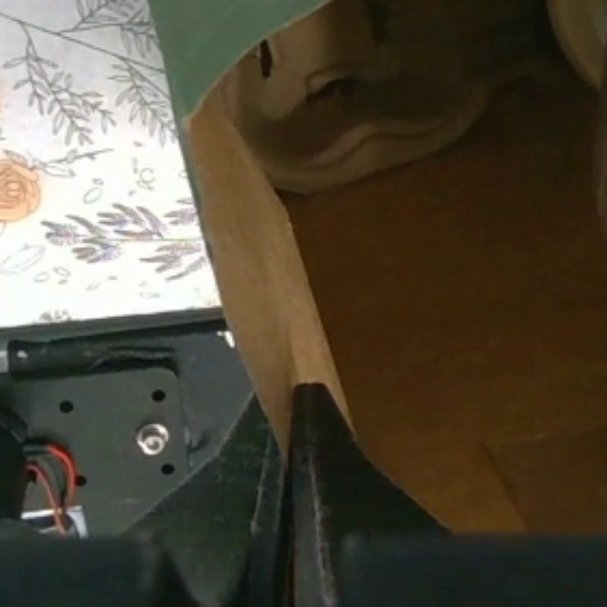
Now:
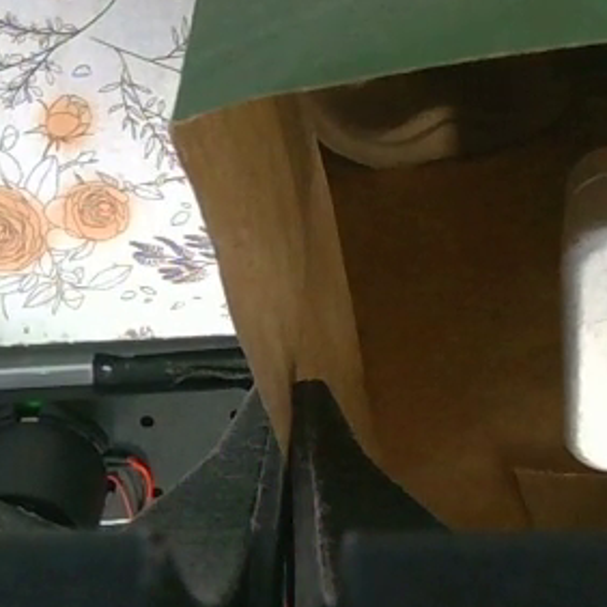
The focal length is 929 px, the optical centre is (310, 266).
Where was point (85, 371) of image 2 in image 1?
out of view
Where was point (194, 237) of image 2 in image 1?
[108, 215]
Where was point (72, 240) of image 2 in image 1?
out of view
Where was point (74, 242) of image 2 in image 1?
out of view
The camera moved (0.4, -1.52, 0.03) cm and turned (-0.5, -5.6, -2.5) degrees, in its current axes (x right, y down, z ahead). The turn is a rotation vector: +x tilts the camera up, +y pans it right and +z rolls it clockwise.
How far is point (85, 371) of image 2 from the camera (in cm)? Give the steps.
Match in image 1: out of view, so can't triangulate
Depth ≈ 41.0 cm
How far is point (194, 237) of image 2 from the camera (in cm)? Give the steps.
Match in image 1: (108, 215)
Lens distortion: small
With the camera's turn undone = (108, 215) rotated by (0.5, 5.6, 2.5) degrees = (204, 201)
Disparity in y = 201 - 237 = -36 px
Pixels from centre = 201 - 266 = -65 px
Depth = (focal length × move down - pixels from centre × move ahead) / disparity = (929 × (-1.52) - (-65) × 0.03) / (-36) = (-1412.08 - (-1.95)) / (-36) = -1410.13 / (-36) = 39.2 cm
